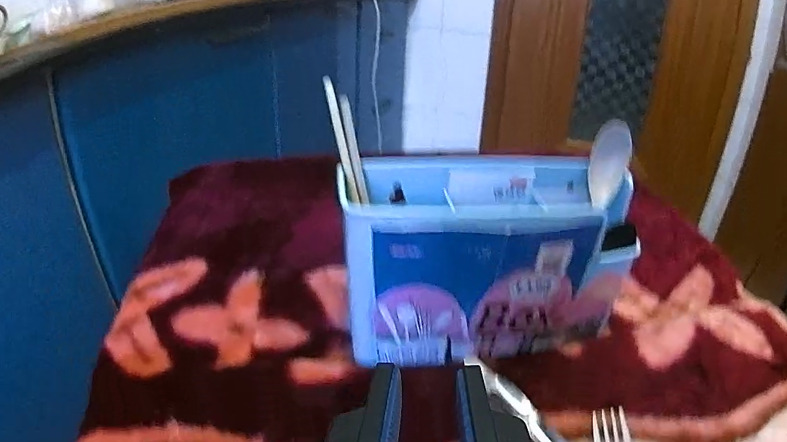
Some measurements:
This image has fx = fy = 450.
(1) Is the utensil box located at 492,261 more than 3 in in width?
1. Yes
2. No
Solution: 1.
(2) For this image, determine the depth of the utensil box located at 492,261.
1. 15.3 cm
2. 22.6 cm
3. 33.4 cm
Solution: 2.
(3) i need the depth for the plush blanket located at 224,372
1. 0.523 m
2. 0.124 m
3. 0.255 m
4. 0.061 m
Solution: 3.
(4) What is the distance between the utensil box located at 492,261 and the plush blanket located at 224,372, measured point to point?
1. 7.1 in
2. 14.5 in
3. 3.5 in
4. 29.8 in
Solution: 1.
